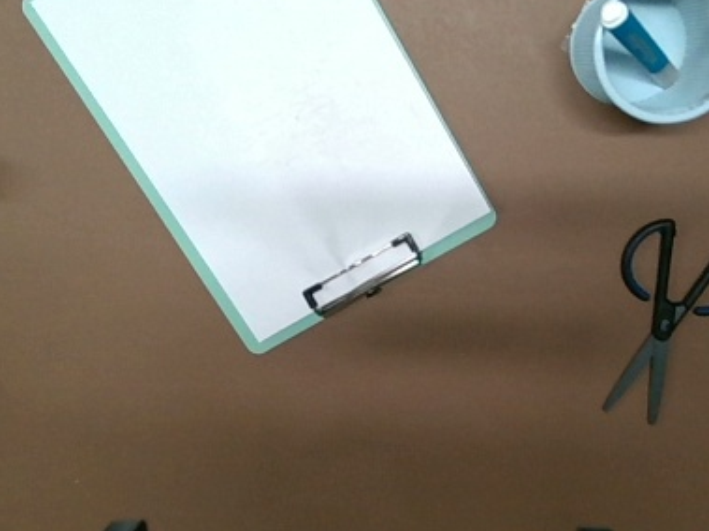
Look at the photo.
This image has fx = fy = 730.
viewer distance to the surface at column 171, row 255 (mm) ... 573
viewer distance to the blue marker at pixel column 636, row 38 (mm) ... 426
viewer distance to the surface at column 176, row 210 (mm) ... 562
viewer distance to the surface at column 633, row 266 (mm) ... 530
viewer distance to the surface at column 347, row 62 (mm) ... 520
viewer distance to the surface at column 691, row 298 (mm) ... 528
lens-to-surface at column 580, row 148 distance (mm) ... 515
